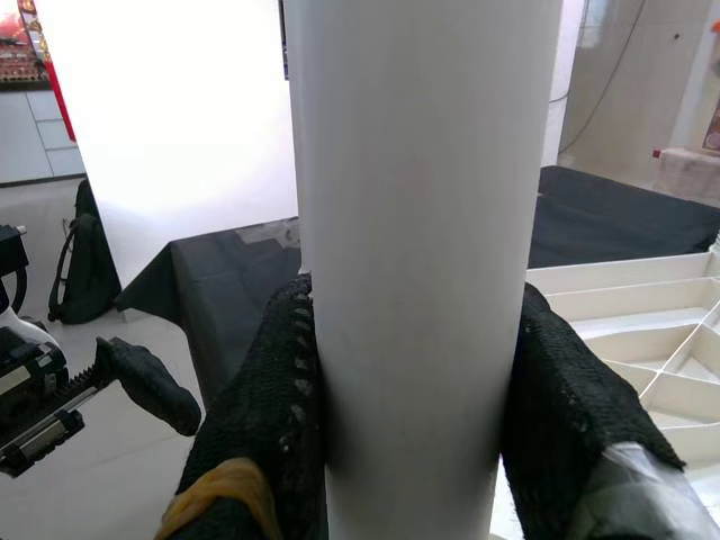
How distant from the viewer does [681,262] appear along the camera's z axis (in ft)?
1.606

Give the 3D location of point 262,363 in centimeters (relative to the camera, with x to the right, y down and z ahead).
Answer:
(-1.4, 1.3, 6.3)

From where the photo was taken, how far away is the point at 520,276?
6.3cm

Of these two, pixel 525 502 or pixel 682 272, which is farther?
pixel 682 272

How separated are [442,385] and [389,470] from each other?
1.8cm

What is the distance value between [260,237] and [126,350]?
435 millimetres

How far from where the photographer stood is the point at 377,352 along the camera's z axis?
0.061 metres

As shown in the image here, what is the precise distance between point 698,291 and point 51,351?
0.544 meters

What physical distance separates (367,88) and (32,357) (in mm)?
267

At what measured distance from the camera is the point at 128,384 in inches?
9.56

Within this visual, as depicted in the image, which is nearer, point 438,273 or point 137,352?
point 438,273

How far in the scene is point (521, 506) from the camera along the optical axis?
69 millimetres

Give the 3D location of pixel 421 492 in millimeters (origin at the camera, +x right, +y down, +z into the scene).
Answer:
(9, 35, 71)

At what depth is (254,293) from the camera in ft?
1.681

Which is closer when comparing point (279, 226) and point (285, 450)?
point (285, 450)

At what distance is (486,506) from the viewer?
80mm

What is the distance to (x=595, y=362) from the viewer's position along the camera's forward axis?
6.4cm
